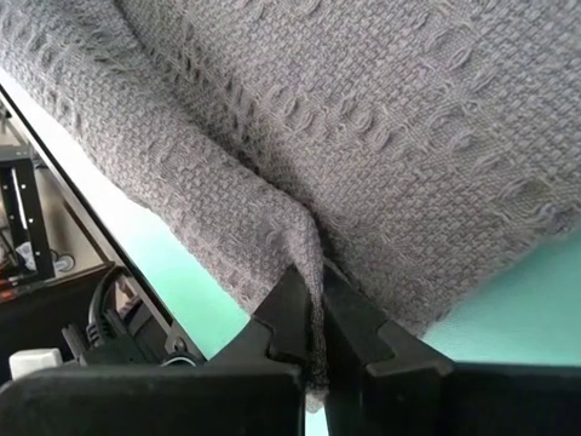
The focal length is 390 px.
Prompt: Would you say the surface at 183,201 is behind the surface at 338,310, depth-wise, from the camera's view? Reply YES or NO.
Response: YES

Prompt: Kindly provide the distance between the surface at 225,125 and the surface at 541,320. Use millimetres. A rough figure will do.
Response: approximately 98 millimeters

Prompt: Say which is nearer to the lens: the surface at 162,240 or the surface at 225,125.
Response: the surface at 225,125

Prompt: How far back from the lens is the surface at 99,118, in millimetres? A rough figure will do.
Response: approximately 113 millimeters

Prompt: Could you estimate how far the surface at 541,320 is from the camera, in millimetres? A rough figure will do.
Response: approximately 96 millimeters

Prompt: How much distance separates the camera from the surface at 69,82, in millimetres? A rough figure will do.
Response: approximately 116 millimeters

